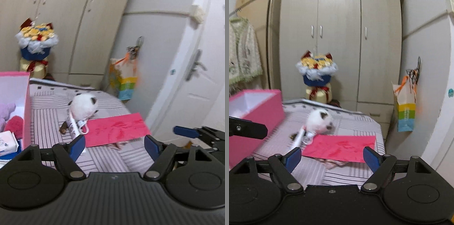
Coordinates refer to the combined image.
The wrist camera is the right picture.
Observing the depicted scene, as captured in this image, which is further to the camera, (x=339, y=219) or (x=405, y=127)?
(x=405, y=127)

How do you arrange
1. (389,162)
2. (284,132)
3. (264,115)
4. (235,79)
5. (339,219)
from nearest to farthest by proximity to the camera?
(339,219), (389,162), (264,115), (284,132), (235,79)

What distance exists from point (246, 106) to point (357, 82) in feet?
2.80

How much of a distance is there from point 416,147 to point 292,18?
1327 millimetres

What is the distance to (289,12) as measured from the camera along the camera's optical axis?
81.8cm

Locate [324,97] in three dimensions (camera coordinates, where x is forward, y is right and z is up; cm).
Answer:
(91.5, -12.1, 10.7)

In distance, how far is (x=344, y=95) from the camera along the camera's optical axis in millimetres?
1118

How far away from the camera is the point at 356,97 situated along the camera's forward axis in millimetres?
1119

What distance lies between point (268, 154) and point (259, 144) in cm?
5.0

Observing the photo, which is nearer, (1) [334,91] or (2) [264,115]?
(2) [264,115]

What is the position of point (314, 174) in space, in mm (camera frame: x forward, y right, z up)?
(255, -57, -136)

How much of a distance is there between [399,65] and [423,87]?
452 mm

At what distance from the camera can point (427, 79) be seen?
55.5cm

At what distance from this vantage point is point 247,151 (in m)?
0.25

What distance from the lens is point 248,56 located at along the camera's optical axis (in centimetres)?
92.3

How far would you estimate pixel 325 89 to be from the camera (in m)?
0.90

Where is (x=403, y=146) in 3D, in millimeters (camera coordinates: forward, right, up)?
(817, 443, -230)

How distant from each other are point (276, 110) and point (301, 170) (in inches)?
9.14

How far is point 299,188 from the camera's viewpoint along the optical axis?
5.2 cm

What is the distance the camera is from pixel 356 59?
3.231ft

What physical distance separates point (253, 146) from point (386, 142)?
128.3 cm

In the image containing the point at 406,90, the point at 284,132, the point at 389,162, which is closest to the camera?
the point at 389,162

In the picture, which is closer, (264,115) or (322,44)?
(264,115)
